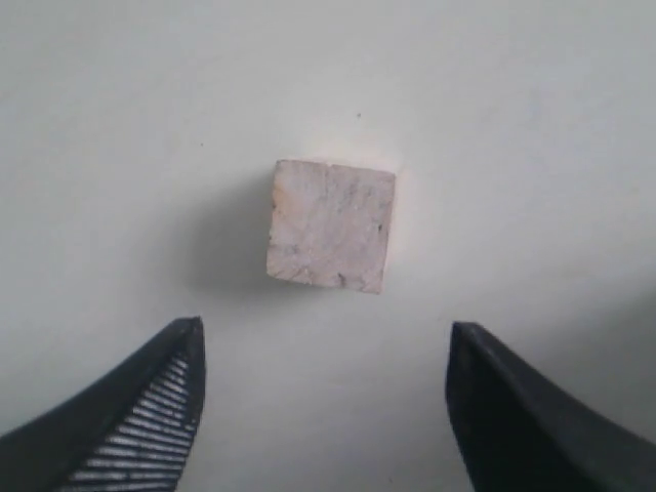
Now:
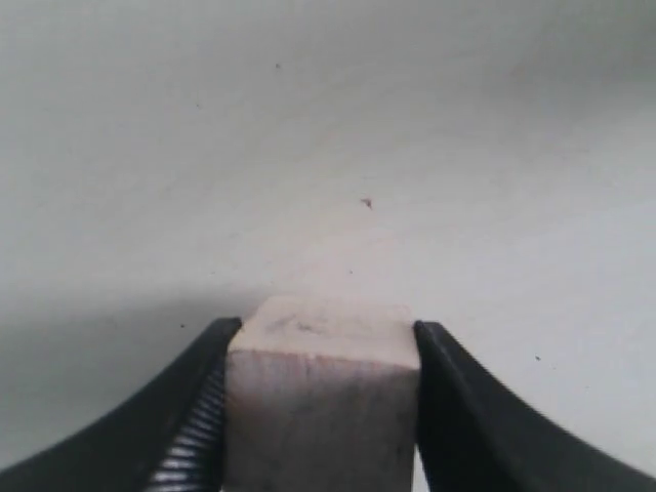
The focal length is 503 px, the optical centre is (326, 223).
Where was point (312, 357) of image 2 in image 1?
moved
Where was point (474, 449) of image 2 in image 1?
on the gripper
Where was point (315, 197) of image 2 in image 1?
out of view
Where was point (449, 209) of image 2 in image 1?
out of view
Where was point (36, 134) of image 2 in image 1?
out of view
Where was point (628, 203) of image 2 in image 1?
out of view
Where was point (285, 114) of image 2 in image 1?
out of view
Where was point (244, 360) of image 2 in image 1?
moved
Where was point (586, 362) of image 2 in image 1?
out of view
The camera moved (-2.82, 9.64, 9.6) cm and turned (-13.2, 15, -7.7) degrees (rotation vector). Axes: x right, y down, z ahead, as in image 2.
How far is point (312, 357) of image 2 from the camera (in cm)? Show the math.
Same point in image 1: it moved, so can't triangulate
Depth by eye ≈ 9.6 cm
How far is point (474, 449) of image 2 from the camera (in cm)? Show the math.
Same point in image 1: it moves with the camera, so can't triangulate
Depth by eye ≈ 7.5 cm
